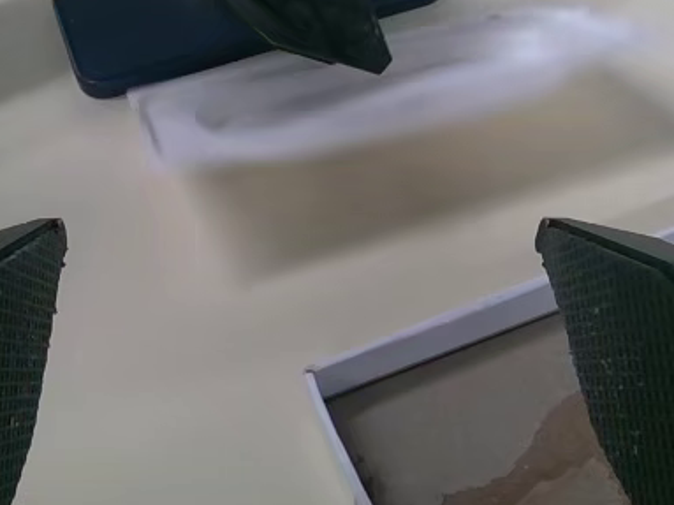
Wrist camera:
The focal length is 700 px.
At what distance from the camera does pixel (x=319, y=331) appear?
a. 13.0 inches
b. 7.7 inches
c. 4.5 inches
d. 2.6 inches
b. 7.7 inches
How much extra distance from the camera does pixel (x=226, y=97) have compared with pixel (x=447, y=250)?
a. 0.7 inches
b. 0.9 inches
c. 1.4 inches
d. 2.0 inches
c. 1.4 inches
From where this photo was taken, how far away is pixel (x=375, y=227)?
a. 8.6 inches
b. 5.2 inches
a. 8.6 inches
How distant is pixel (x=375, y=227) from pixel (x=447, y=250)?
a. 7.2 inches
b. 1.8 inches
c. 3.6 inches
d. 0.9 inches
d. 0.9 inches
